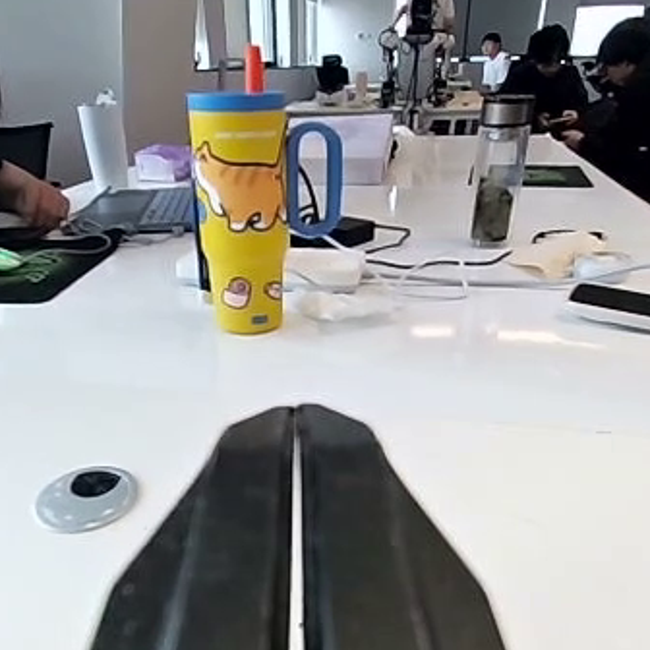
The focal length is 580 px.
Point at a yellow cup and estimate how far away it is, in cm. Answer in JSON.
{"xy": [246, 151], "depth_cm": 44.3}
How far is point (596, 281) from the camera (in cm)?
57.3
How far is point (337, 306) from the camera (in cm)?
54.4
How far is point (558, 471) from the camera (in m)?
0.331
